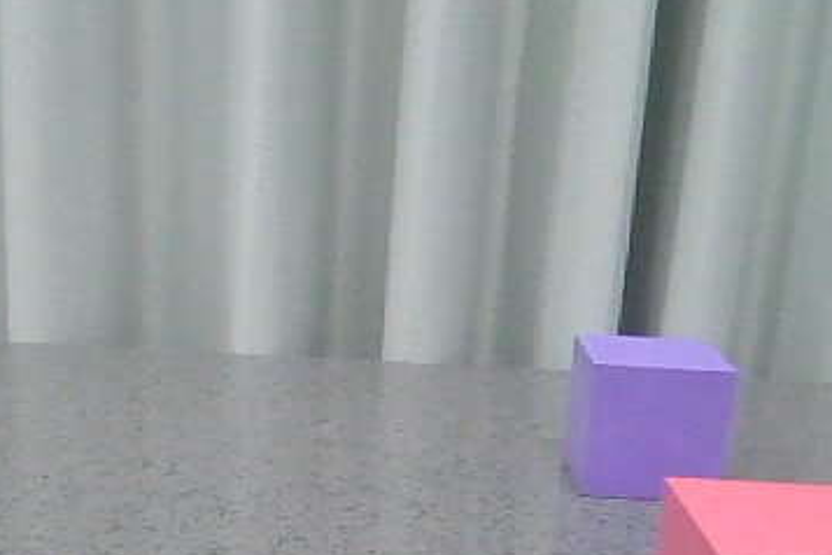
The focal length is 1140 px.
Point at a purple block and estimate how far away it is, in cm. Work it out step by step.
Pixel: (651, 395)
Edges: (645, 499), (656, 338)
Size in pixels = sqrt((656 - 645)^2 + (499 - 338)^2) = 161 px
Real size: about 7.3 cm
Distance from the camera = focal length * real size / size in pixels = 1140 * 7.3 / 161 = 51.7 cm
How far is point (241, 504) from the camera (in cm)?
46.7
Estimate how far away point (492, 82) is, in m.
0.69
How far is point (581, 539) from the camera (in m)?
0.45
